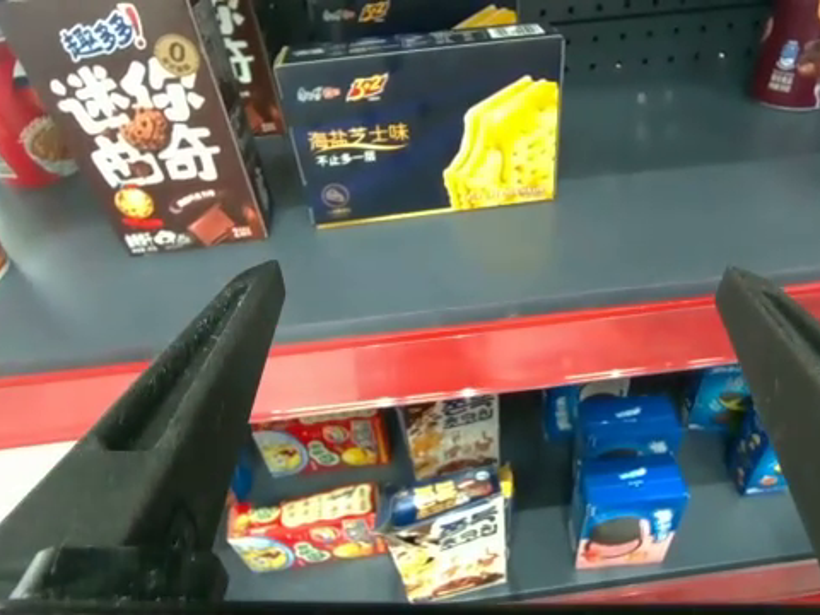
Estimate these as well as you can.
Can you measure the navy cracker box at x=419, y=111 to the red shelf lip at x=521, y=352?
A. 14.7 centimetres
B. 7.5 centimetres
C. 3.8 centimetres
A.
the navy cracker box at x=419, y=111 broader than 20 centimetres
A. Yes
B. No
B.
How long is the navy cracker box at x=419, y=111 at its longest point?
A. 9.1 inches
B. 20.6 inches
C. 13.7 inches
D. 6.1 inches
D.
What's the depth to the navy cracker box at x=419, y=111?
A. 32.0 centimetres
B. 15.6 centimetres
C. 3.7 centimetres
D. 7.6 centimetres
A.
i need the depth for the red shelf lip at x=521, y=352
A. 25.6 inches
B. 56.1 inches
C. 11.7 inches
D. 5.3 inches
C.
